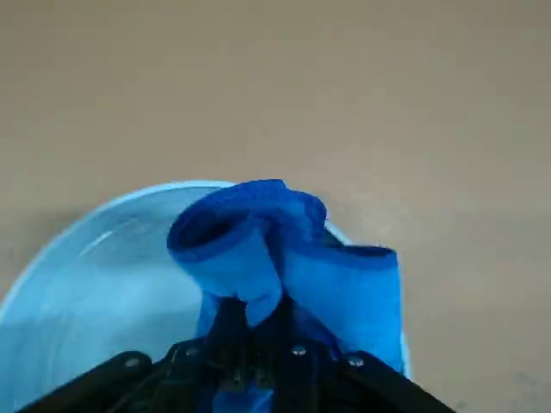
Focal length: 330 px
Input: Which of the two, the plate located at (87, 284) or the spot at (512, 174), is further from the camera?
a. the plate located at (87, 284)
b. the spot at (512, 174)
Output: b
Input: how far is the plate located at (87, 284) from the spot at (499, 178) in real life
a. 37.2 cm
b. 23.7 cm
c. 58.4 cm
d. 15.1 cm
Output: b
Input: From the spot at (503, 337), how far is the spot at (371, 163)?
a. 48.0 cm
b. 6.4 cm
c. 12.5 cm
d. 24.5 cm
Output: c
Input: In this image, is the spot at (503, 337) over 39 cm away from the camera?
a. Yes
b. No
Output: b
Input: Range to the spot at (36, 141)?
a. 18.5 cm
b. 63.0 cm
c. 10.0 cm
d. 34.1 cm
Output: a
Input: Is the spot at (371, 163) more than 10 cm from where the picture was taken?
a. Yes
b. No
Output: a
